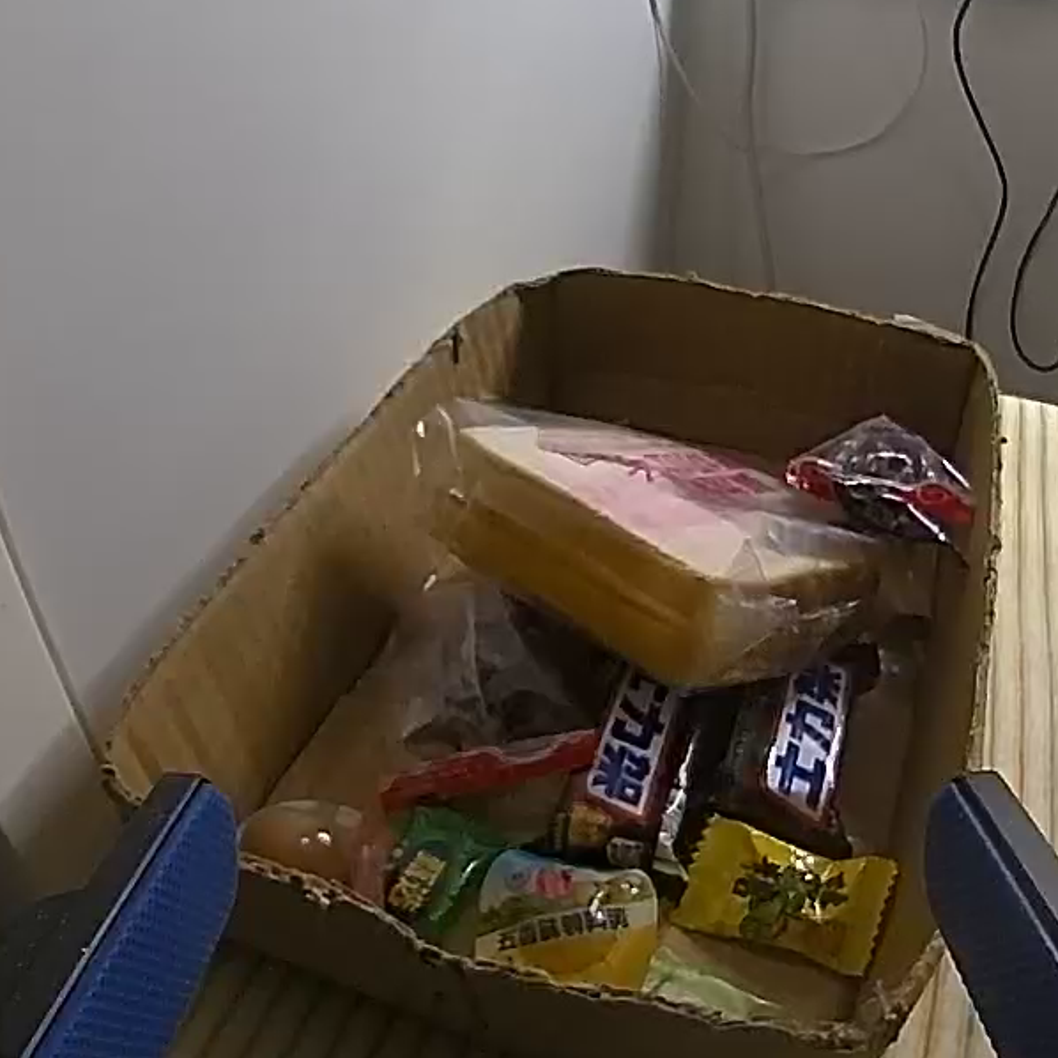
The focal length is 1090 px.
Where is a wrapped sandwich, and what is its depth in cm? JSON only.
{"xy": [657, 544], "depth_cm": 25.5}
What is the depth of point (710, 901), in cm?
23.7
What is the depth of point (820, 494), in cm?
30.3
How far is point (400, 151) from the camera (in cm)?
36.6
